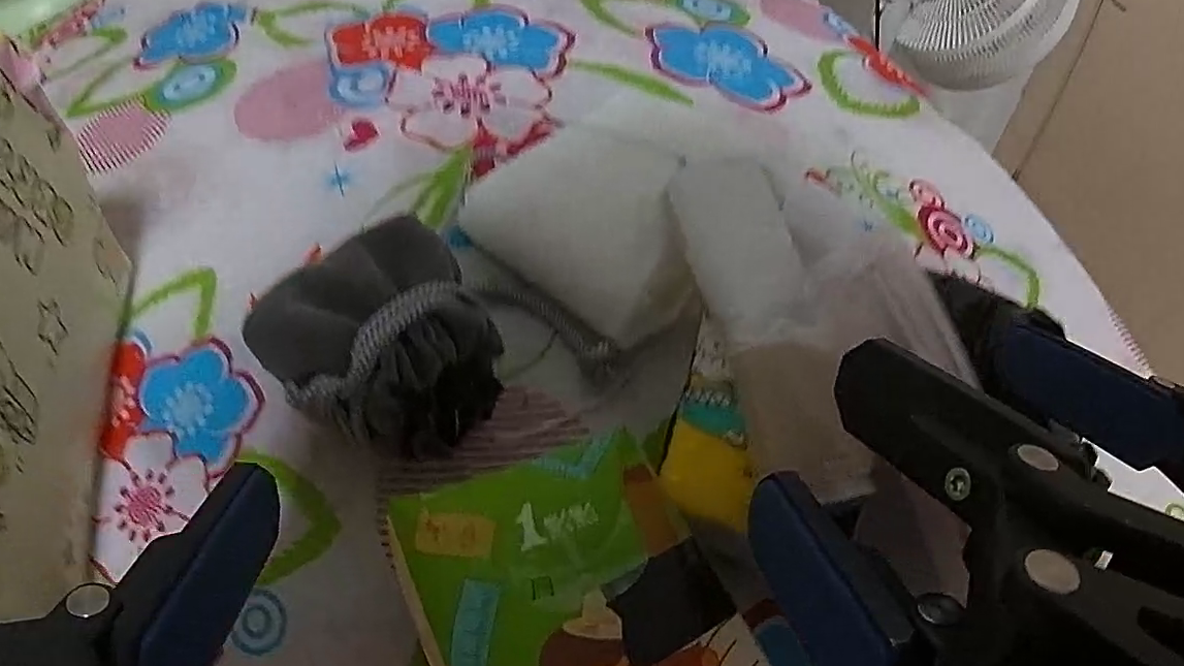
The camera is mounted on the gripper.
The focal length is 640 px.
After releasing the green tissue pack seen at (587,614), which way in the camera image should the wrist move to get to the grey pouch seen at (393,348), right or left? Answer: left
Turn the image a quarter turn counterclockwise. Which of the grey pouch seen at (393,348) or the green tissue pack seen at (587,614) would then be further left? Answer: the grey pouch
Suppose someone at the camera is told the grey pouch seen at (393,348) is leftward of the green tissue pack seen at (587,614). Were they told the truth? Answer: yes
If the photo is rotated 90 degrees clockwise, which ends up farther left: the green tissue pack seen at (587,614) or the grey pouch seen at (393,348)? Answer: the green tissue pack
